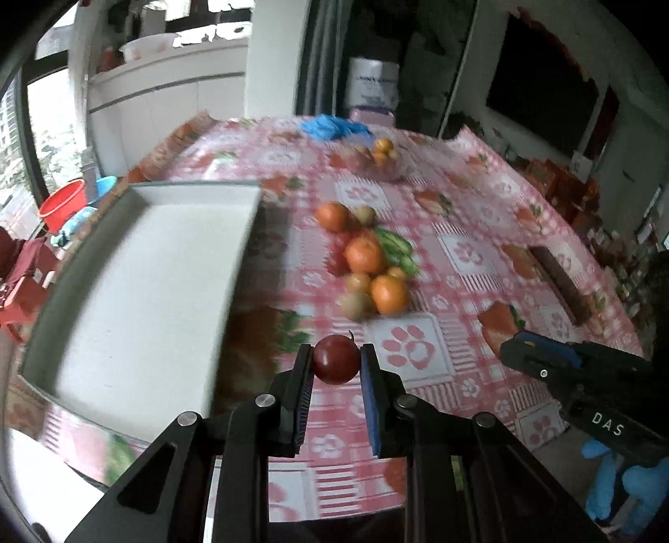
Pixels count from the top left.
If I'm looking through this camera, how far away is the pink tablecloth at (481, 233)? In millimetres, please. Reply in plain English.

From the viewpoint of this photo, the pink tablecloth at (481, 233) is 364 millimetres away.

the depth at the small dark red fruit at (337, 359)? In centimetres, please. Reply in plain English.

From the viewpoint of this photo, the small dark red fruit at (337, 359) is 10.5 centimetres away.

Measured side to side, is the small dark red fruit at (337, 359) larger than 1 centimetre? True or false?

true

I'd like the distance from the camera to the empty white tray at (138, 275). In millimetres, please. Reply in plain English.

Relative to the camera, the empty white tray at (138, 275) sits at a depth of 211 millimetres.

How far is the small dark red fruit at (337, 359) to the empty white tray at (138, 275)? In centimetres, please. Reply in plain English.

As the crow flies, the small dark red fruit at (337, 359) to the empty white tray at (138, 275) is 23.6 centimetres.

